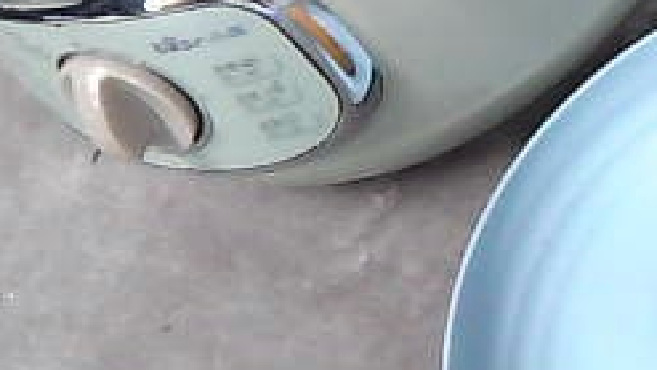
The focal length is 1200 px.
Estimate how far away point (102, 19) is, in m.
0.291
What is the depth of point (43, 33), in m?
0.307
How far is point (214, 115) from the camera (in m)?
0.315
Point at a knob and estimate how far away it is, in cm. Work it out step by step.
Location: (131, 110)
Edges: (65, 90), (201, 135)
Apparent size = sqrt((201 - 65)^2 + (135 - 90)^2) = 143 px
Real size: about 3.9 cm
Depth = focal length * real size / apparent size = 1200 * 3.9 / 143 = 32.7 cm
